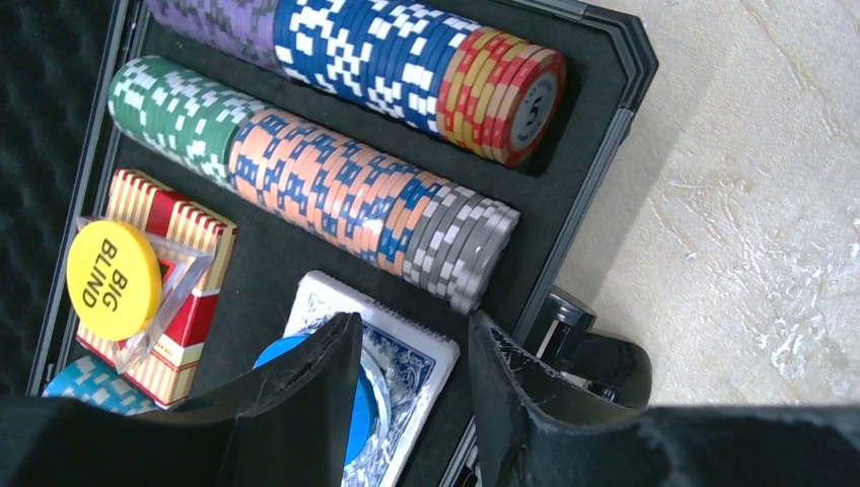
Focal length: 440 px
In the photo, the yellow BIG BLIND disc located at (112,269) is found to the left of the gripper.
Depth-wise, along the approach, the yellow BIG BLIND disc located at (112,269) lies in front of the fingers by 3.0 cm.
